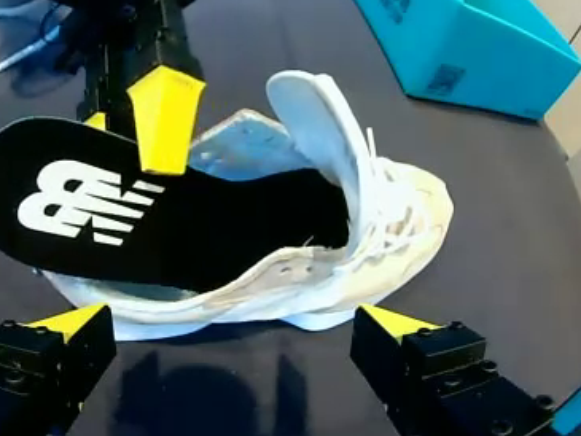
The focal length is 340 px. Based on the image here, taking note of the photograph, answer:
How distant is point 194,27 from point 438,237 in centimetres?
35.3

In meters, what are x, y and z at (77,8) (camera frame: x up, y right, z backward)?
(0.114, -0.113, -0.129)

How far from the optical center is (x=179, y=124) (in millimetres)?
127

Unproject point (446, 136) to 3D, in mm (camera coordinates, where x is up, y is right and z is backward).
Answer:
(91, 187, -358)

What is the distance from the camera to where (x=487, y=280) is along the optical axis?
29.0 centimetres

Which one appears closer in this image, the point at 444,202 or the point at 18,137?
the point at 18,137

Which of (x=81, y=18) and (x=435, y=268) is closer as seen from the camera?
(x=81, y=18)

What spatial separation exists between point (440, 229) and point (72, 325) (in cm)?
23.0

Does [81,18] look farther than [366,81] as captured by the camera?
No

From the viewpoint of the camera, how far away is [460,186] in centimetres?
33.0

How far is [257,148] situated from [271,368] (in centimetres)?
14.9

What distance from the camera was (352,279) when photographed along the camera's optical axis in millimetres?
198

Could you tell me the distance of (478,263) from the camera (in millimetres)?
296

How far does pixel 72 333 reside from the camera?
0.233 feet

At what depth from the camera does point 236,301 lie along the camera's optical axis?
0.15 m

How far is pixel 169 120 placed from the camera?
122mm

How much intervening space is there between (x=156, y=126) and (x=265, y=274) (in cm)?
7.6
